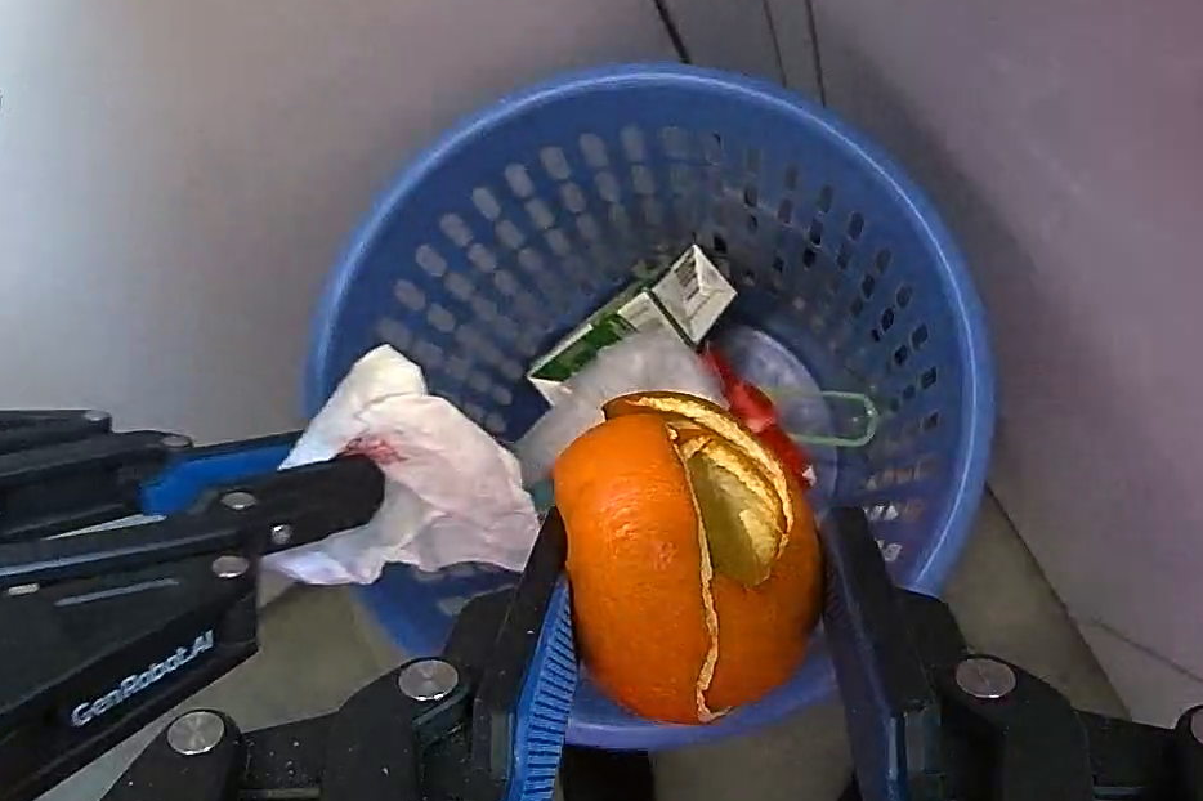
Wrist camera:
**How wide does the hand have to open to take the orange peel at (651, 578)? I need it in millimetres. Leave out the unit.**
35

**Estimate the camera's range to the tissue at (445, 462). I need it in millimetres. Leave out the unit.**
182

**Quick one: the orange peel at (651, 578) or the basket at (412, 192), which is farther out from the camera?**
basket

